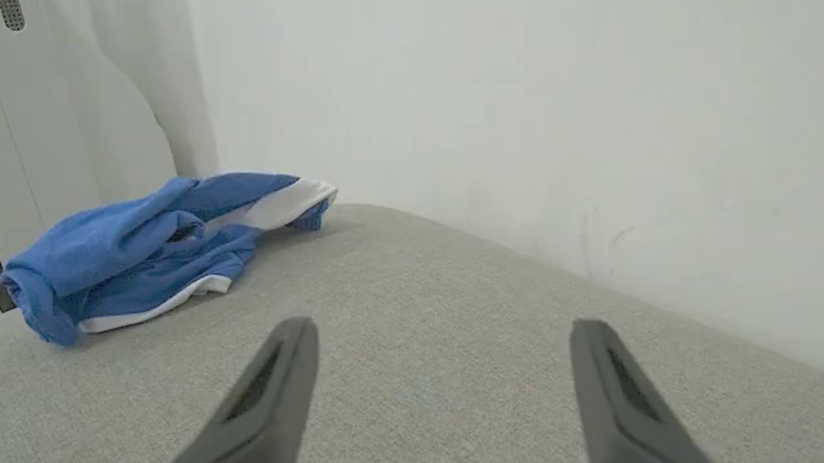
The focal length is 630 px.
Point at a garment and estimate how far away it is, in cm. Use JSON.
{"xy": [136, 254], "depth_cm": 41.0}
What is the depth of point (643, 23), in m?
0.48
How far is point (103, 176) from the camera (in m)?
1.02
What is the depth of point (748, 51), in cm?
43.5
